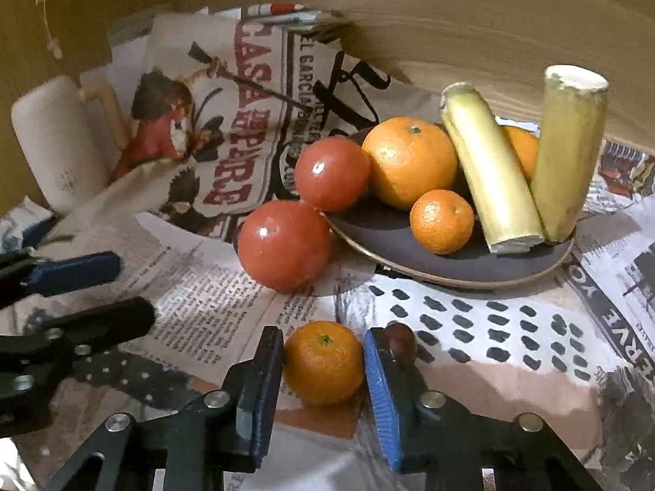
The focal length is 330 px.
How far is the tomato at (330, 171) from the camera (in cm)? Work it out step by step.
Actual size: about 4.4 cm
Endpoints: (299, 157), (367, 188)
Size in the image = sqrt((367 - 299)^2 + (188 - 157)^2) = 75 px
Depth = focal length * actual size / size in the image = 330 * 4.4 / 75 = 19.4 cm
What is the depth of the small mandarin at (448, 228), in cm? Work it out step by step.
Actual size: about 3.7 cm
Endpoints: (419, 197), (464, 246)
Size in the image = sqrt((464 - 419)^2 + (246 - 197)^2) = 67 px
Depth = focal length * actual size / size in the image = 330 * 3.7 / 67 = 18.2 cm
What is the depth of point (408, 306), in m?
0.168
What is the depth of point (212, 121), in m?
0.318
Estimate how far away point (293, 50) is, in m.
0.263
